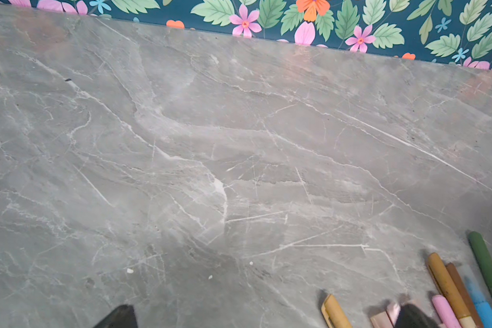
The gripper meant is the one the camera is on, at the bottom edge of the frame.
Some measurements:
<question>Please give the horizontal and the vertical move that line up the jaws with the tan pen located at (340,327). Measure in millimetres. Positive means right and down.</question>
<answer>[65, 130]</answer>
<question>Compute the distance between the fingertips and the green pen located at (478,245). Measure in millimetres.</question>
<answer>329</answer>
<question>Estimate the distance between the camera and the tan pen located at (340,327). Measure in millimetres.</question>
<answer>230</answer>
